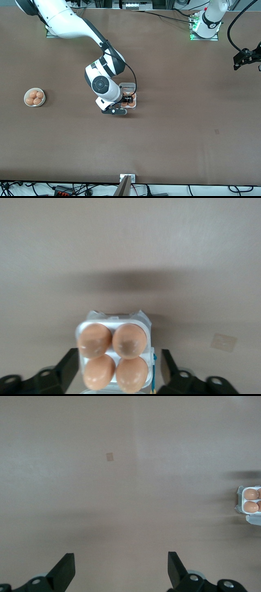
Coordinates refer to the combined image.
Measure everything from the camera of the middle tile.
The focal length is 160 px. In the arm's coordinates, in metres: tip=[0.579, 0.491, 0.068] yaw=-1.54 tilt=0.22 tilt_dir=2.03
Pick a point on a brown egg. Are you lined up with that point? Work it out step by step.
Brown egg: at (130, 338)
Where the gripper would land: (125, 345)
Gap right in the image ≈ 0.004 m
Gap up in the image ≈ 0.006 m
Image right, in the arm's axes = (cos(yaw), sin(yaw)) = (cos(-1.54), sin(-1.54)) = (0.031, -1.000)
Image up, in the arm's axes = (-sin(yaw), cos(yaw)) = (1.000, 0.031)
Move = gap right × image right + gap up × image up = 0.004 × (0.031, -1.000) + 0.006 × (1.000, 0.031) = (0.006, -0.004) m
Target = tip + move = (0.579, 0.491) + (0.006, -0.004) = (0.585, 0.487) m
Length of the move = √(0.006² + (-0.004)²) = 0.007 m
Lined up (within 0.02 m)? 0.007 < 0.02, so yes
